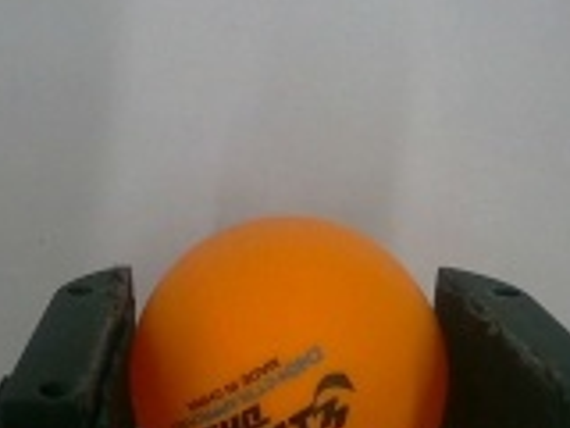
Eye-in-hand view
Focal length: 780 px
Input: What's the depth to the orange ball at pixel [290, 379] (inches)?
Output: It's about 2.8 inches away.
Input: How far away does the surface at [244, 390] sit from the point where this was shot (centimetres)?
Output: 7.2 centimetres.
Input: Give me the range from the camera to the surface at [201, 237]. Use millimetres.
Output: 137 millimetres or so.
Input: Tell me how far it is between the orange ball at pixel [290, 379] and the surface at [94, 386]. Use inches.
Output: ~0.7 inches
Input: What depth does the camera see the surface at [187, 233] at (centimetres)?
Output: Looks like 13.7 centimetres.
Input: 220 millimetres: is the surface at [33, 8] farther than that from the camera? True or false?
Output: False
